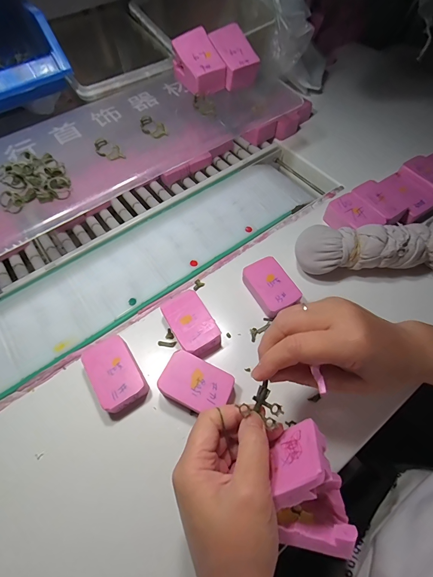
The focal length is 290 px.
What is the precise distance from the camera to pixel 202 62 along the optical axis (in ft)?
1.31

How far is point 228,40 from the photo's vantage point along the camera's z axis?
413 millimetres

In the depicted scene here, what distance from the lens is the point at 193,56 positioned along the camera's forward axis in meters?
0.40

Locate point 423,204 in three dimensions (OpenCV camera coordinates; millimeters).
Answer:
(296, -120, 420)

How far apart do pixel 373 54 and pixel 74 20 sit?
668mm

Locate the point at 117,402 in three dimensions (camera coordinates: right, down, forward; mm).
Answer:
(-99, 114, 293)

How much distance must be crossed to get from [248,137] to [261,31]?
185 mm

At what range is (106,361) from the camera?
31.4 cm

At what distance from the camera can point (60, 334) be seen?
1.137 ft

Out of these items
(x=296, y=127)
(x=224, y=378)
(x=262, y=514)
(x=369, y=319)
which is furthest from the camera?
(x=296, y=127)

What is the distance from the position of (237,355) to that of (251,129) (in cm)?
38.1

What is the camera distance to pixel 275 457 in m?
0.21

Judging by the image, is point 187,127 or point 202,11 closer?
point 187,127

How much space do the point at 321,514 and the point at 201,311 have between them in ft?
0.69

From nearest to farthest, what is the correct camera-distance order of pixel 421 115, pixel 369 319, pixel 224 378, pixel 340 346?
pixel 340 346
pixel 369 319
pixel 224 378
pixel 421 115

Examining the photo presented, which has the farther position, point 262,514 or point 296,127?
point 296,127

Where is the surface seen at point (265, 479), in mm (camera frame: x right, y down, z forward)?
(30, 119, 183)

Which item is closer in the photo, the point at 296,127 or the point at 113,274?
the point at 113,274

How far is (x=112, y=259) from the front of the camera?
1.308 ft

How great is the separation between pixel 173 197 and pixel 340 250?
26.6 cm

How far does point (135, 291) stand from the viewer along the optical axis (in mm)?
373

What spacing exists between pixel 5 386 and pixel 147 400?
15.4 centimetres

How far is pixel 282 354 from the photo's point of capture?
209 mm
